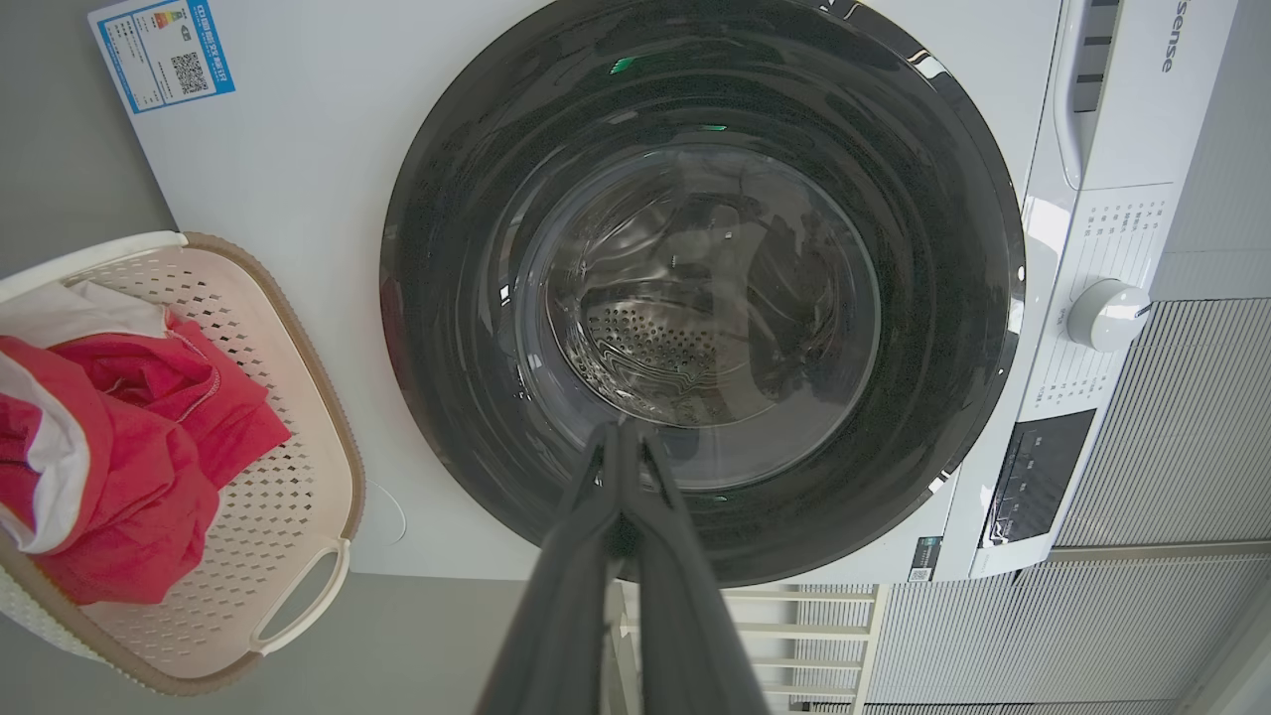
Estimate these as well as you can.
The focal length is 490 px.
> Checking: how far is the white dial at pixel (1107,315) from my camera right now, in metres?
Maybe 0.333 metres.
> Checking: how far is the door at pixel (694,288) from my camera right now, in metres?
Maybe 0.404 metres.
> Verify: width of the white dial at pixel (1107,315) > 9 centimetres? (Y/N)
N
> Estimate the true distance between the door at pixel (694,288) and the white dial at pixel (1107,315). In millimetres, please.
It comes to 298 millimetres.
